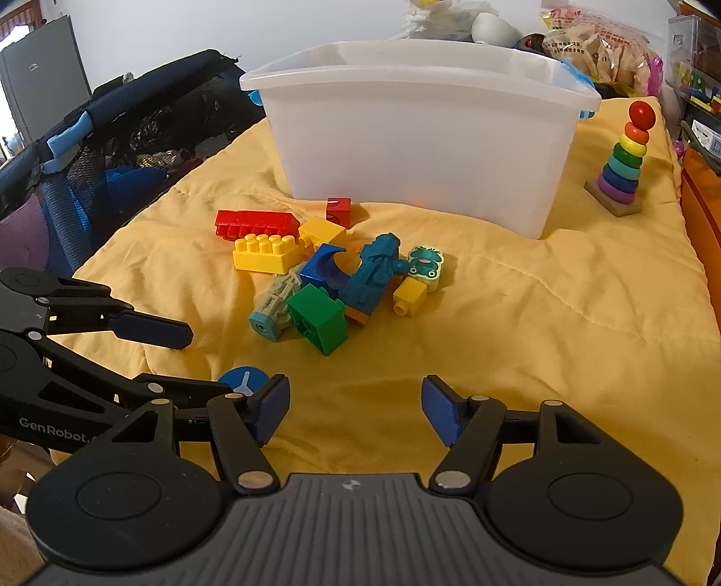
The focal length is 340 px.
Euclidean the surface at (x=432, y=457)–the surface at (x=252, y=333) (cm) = 14
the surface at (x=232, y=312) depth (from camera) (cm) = 22
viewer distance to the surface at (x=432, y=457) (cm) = 15
